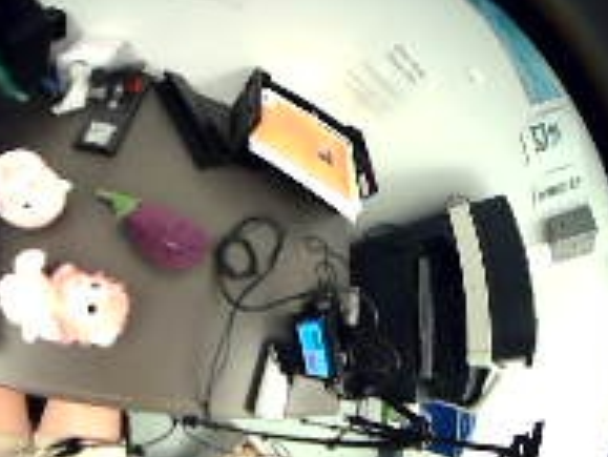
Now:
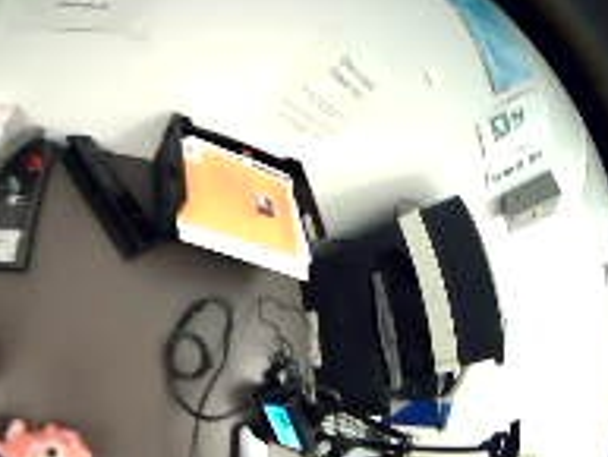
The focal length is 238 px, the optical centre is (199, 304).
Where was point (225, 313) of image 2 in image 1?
[276, 237]
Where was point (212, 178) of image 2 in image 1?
[283, 121]
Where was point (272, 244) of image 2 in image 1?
[328, 183]
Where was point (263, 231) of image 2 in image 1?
[321, 172]
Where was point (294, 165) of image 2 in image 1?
[355, 133]
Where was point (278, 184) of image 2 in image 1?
[339, 144]
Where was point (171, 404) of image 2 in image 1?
[214, 291]
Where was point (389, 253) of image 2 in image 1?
[436, 241]
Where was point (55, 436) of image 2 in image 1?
[102, 278]
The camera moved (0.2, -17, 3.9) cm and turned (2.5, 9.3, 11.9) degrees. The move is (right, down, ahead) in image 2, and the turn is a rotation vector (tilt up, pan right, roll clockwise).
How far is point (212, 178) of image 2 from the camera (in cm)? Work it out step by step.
Same point in image 1: (283, 121)
Lens distortion: too large to triangulate
Depth ~ 43.4 cm
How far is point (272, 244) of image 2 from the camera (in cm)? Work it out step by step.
Same point in image 1: (328, 183)
Lens distortion: too large to triangulate
Depth ~ 45.5 cm
